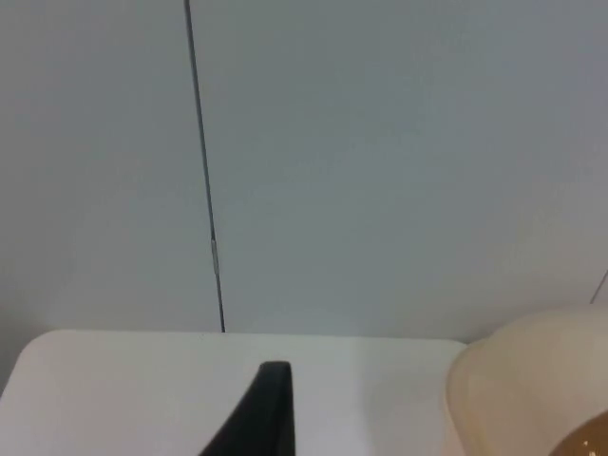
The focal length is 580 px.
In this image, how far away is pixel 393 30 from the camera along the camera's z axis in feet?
1.344

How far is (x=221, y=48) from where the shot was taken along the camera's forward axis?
16.45 inches

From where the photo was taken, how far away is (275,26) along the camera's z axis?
40.6cm

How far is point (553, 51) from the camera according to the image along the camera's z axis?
0.422m

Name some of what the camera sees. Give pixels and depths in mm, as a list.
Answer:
- box (514, 379): 405 mm

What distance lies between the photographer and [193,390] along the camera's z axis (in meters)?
0.606

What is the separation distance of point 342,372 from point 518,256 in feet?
0.718

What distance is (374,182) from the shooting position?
1.666 feet

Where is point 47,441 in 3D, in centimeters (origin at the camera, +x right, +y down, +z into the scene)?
(-24.6, 19.2, 55.8)

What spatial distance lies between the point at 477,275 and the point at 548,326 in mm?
195

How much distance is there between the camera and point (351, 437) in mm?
575

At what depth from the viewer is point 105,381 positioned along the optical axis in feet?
2.004

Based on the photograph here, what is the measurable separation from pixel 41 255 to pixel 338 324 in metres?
0.315

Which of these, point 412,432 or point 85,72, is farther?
point 412,432

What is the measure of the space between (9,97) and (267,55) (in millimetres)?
201

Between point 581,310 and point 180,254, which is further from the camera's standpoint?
point 180,254

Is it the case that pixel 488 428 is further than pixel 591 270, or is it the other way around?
pixel 591 270

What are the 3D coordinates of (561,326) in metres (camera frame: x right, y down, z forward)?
(0.170, 0.059, 0.392)
